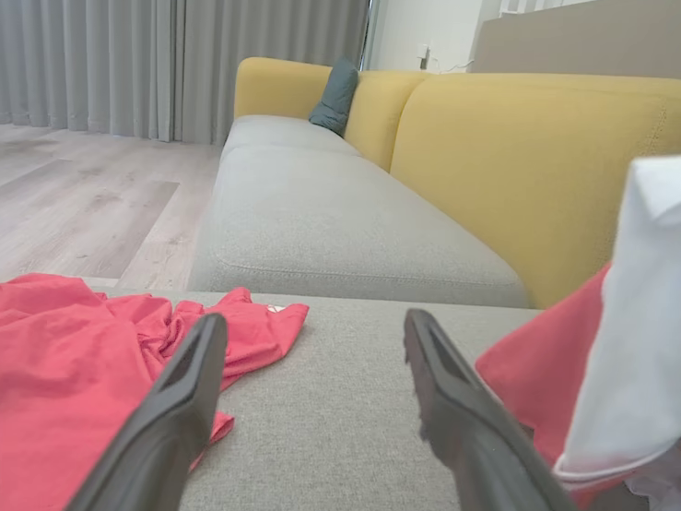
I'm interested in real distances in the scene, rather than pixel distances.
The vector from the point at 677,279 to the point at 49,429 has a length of 31 cm.
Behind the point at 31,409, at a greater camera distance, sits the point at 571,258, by 49 cm.
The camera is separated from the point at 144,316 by 35 cm.
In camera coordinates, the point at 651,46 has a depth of 104 cm.
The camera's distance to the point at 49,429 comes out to 25 cm.
